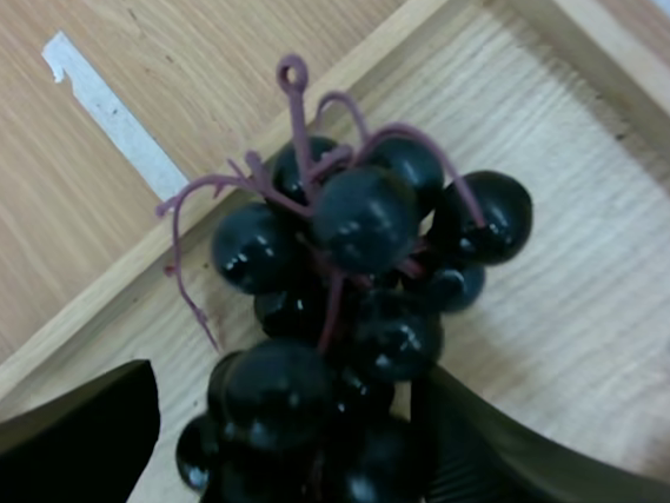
Does the spot at pixel <333, 249> sit beyond the 6 cm mark from the camera?
Yes
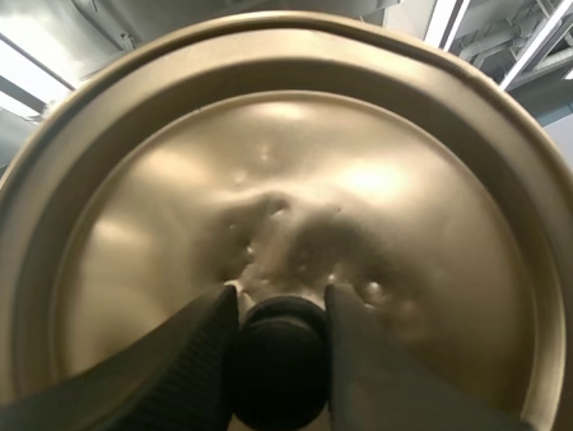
Does the spot at pixel <275, 370> sit beyond the 6 cm mark from the camera?
Yes
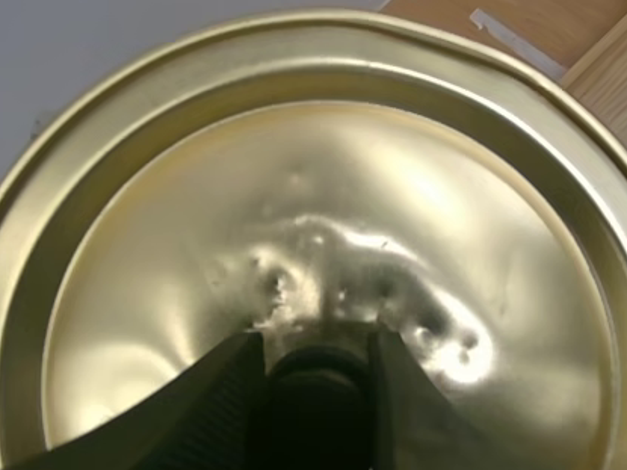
Does the spot at pixel <106, 454> sit beyond the 5 cm mark from the camera?
Yes
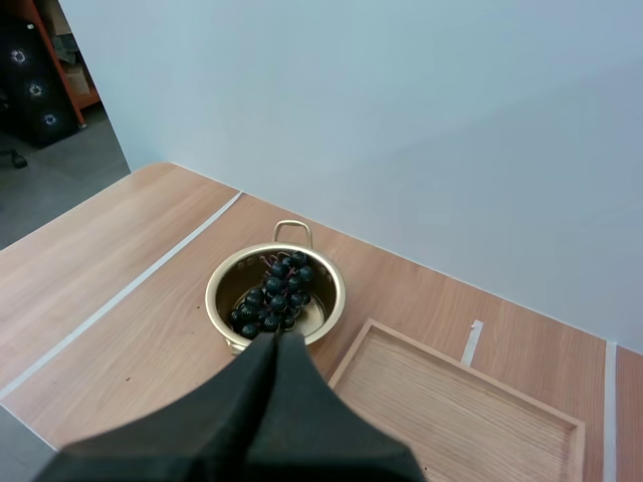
Does the spot at pixel <395, 264> sit beyond the 30 cm mark from the camera?
Yes
